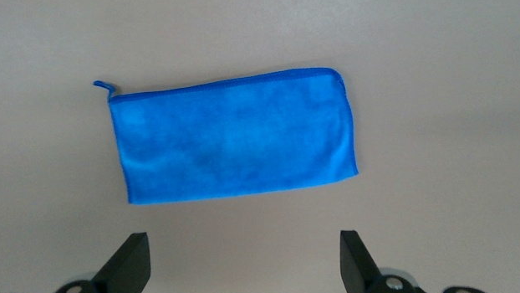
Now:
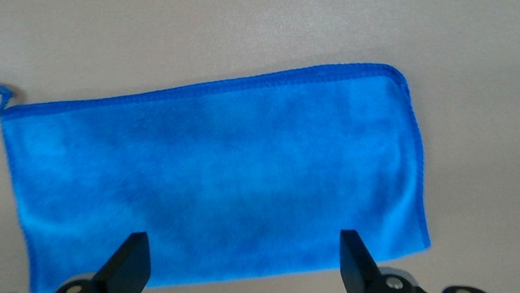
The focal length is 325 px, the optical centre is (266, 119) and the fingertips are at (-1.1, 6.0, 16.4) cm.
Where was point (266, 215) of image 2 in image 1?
[262, 157]
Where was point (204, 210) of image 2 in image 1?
[226, 154]
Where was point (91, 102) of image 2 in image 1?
[160, 93]
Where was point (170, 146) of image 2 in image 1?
[206, 118]
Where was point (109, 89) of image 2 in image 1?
[169, 84]
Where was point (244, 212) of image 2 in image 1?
[249, 155]
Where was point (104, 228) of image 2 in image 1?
[168, 166]
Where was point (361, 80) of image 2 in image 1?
[316, 77]
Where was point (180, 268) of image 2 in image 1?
[212, 188]
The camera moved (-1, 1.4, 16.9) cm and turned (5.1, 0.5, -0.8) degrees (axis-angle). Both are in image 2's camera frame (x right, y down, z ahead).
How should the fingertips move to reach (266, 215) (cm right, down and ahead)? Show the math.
Match in image 1: (262, 157)
Lens distortion: small
Without the rotation = (262, 157) rotated by (-5.1, -0.5, 0.8) degrees = (258, 187)
Parallax in y = 187 - 215 = -28 px
Pixels from centre = 187 - 119 = 68 px
Depth = (focal length * move down - pixels from centre * move ahead) / parallax = (325 * 1.4 - 68 * 16.9) / (-28) = (455 - 1149.2) / (-28) = -694.2 / (-28) = 24.8 cm
Right of the camera = (x - centre x) * depth / focal length = (266 - 266) * 24.8 / 325 = 0.0 cm
Down from the camera = (y - centre y) * depth / focal length = (215 - 119) * 24.8 / 325 = 7.3 cm
Offset = (right, down, depth) - fingertips = (0.0, 7.3, 24.8) - (-1.1, 6.0, 16.4) = (1.1, 1.3, 8.4) cm
Would the fingertips close on that exact spot? no
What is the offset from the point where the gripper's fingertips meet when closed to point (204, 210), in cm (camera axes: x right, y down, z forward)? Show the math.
Match in image 1: (226, 154)
Lens distortion: small
Without the rotation = (226, 154) rotated by (-5.1, -0.5, 0.8) degrees = (222, 183)
Parallax in y = 183 - 210 = -27 px
Pixels from centre = 183 - 119 = 64 px
Depth = (focal length * move down - pixels from centre * move ahead) / parallax = (325 * 1.4 - 64 * 16.9) / (-27) = (455 - 1081.6) / (-27) = -626.6 / (-27) = 23.2 cm
Right of the camera = (x - centre x) * depth / focal length = (204 - 266) * 23.2 / 325 = -4.4 cm
Down from the camera = (y - centre y) * depth / focal length = (210 - 119) * 23.2 / 325 = 6.5 cm
Offset = (right, down, depth) - fingertips = (-4.4, 6.5, 23.2) - (-1.1, 6.0, 16.4) = (-3.3, 0.5, 6.8) cm
Would the fingertips close on that exact spot? no
